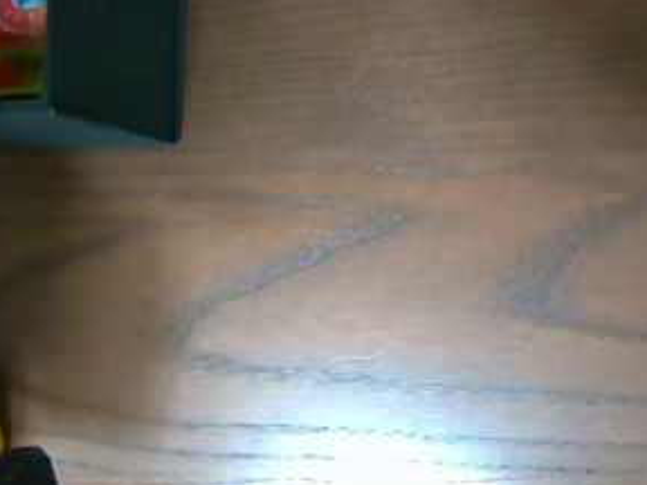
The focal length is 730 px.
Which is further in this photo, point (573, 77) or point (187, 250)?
point (187, 250)

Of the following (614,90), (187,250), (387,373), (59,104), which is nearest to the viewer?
(59,104)

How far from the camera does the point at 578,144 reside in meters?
0.254

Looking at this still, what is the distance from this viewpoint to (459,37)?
266mm

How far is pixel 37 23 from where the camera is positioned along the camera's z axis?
0.276 meters

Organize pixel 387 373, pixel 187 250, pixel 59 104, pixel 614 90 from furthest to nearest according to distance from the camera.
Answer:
pixel 187 250 > pixel 387 373 > pixel 614 90 > pixel 59 104

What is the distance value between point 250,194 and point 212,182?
16 millimetres

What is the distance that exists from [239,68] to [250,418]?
13.7cm

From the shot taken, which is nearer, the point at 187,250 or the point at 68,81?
the point at 68,81

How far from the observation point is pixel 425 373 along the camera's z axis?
0.270 metres

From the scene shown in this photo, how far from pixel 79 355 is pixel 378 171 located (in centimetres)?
14.4

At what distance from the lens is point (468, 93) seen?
26.5cm

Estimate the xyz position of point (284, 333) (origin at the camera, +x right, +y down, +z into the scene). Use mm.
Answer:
(-14, 35, 285)

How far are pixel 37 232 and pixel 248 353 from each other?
10.3cm

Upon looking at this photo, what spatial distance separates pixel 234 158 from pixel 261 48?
4.4 centimetres

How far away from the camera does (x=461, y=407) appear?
266 mm

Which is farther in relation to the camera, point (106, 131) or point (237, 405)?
point (237, 405)

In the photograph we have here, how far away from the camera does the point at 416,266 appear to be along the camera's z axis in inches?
10.65

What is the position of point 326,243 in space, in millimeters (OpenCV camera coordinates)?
(2, 0, 280)

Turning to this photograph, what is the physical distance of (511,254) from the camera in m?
0.261

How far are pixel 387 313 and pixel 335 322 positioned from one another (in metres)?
0.020

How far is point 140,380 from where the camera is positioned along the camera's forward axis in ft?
0.987

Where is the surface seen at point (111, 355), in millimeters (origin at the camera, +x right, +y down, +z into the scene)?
(-84, 46, 304)
